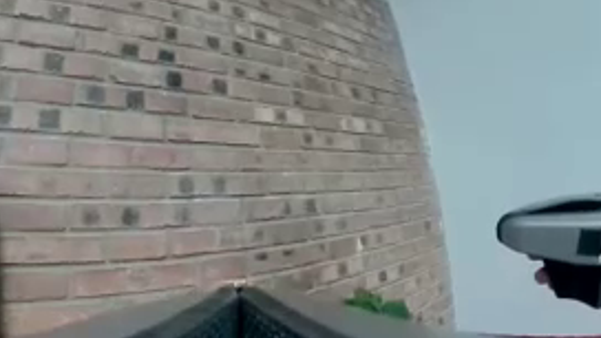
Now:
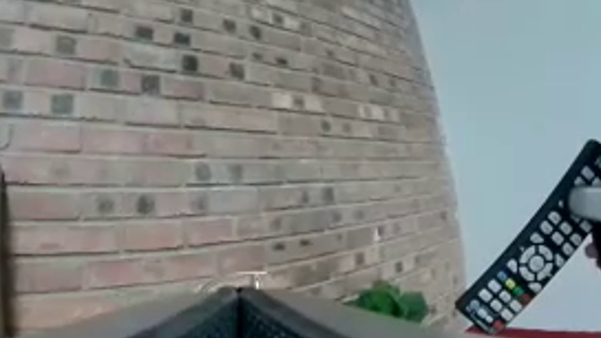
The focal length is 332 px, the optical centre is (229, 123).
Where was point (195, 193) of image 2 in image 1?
[179, 205]
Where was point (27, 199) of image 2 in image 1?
[15, 211]
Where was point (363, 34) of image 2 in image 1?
[345, 48]
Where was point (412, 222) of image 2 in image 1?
[395, 231]
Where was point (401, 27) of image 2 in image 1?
[383, 41]
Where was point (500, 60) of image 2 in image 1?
[481, 72]
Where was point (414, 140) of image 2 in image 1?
[396, 151]
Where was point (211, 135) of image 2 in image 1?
[194, 149]
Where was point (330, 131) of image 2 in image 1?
[312, 144]
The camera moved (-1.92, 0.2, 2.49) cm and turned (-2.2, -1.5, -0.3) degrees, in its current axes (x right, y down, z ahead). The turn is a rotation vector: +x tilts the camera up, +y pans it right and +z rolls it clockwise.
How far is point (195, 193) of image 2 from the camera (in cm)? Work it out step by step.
Match in image 1: (179, 205)
Lens distortion: small
Corrected for the turn = (179, 205) rotated by (2.2, 1.5, 0.3) degrees = (188, 191)
Shift in x = 188 − 195 = -7 px, too small to triangulate
Estimated depth ≈ 64.5 cm
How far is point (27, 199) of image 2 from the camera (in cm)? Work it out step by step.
Match in image 1: (15, 211)
Lens distortion: too large to triangulate
Estimated depth ≈ 49.8 cm
